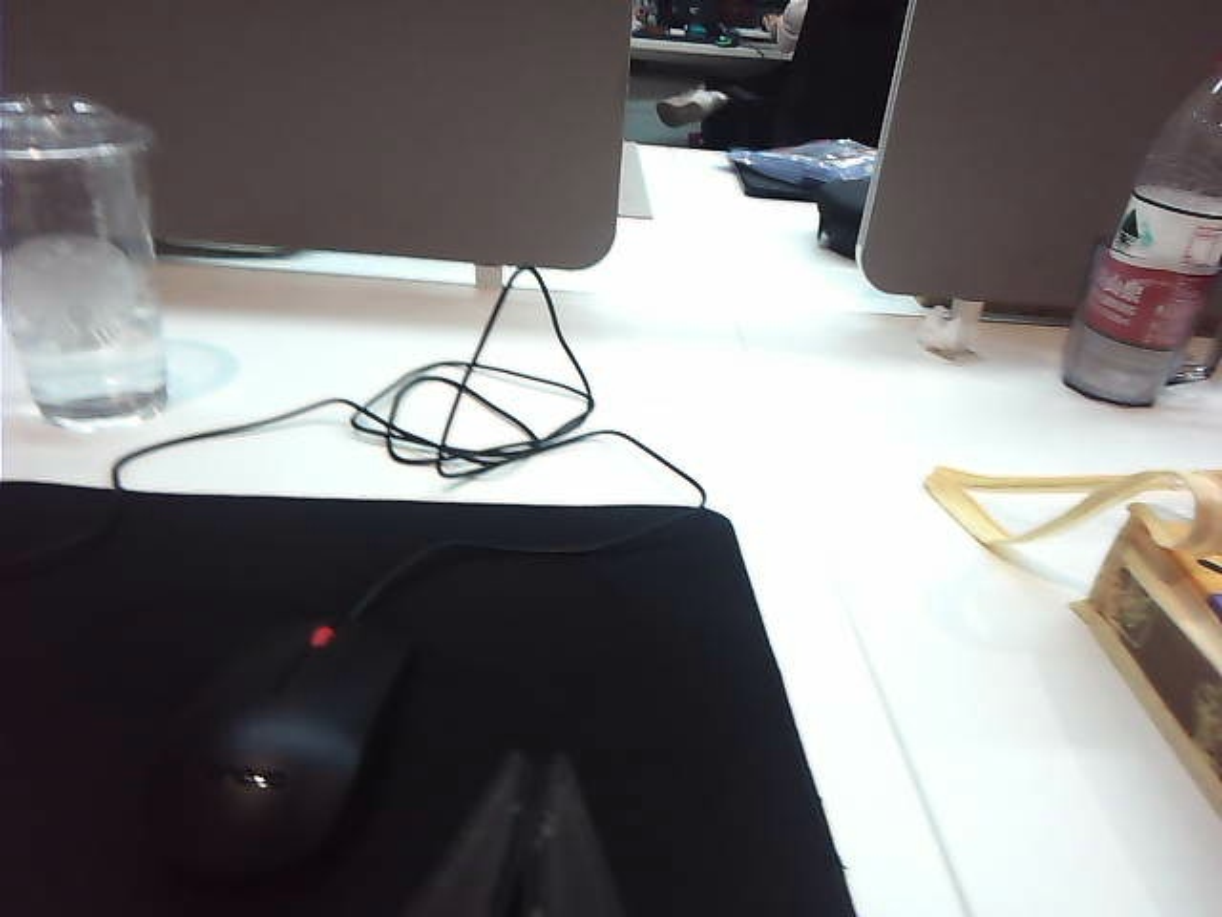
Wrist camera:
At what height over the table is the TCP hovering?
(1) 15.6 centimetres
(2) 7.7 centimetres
1

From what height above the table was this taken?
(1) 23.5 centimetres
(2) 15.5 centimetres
1

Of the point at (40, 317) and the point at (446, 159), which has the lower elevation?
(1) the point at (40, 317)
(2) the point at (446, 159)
1

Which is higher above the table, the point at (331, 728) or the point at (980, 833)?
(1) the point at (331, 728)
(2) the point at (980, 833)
1

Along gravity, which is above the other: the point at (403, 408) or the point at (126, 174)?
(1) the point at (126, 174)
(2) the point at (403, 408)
1

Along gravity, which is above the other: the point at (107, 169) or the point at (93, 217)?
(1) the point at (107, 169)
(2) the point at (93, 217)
1

